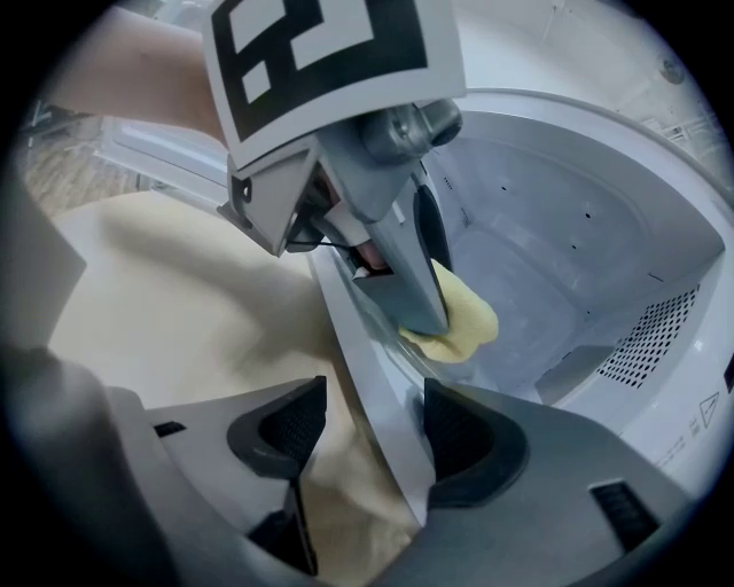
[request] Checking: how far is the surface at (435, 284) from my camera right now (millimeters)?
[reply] 105 mm.
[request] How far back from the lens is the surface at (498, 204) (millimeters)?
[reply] 219 mm.
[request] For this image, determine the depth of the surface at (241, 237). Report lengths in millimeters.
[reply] 172 mm.
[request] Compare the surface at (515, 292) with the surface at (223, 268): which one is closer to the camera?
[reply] The surface at (223, 268).
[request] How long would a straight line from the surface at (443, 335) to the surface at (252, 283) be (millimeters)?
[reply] 170 mm.
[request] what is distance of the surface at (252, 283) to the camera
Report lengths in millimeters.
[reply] 143 mm.
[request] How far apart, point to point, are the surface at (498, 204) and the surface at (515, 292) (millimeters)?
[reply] 150 mm.
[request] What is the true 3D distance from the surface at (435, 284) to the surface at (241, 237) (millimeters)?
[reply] 211 mm.
